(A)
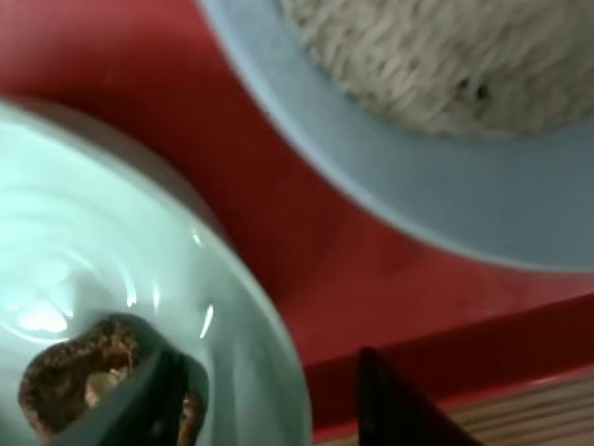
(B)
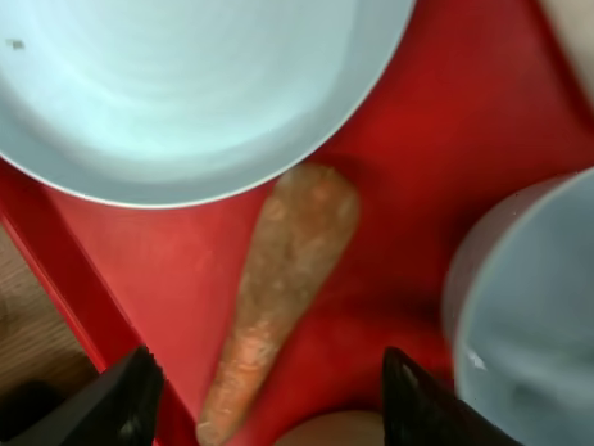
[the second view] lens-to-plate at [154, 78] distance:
0.16 metres
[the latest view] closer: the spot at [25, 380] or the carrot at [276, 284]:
the carrot at [276, 284]
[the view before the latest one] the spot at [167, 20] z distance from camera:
0.08 metres
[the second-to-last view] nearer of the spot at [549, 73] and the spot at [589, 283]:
the spot at [549, 73]
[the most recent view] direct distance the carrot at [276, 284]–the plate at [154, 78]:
0.09 metres
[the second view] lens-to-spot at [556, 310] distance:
0.18 metres
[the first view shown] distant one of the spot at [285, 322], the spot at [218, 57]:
the spot at [285, 322]
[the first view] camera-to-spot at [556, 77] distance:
0.09 metres
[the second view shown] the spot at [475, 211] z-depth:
0.17 metres
